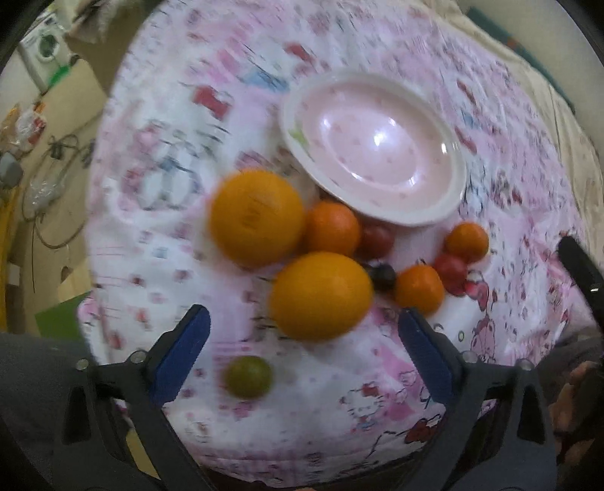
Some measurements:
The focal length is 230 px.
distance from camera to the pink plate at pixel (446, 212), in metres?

Maybe 0.174 m.

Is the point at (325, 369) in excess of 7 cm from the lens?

Yes.

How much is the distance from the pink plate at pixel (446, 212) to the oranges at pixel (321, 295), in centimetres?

Roughly 13.9 cm.

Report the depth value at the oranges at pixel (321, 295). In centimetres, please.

It's 11.7 cm away.

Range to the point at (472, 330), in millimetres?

Close to 153 mm.

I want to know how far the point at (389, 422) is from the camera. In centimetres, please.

About 12.5 cm from the camera.

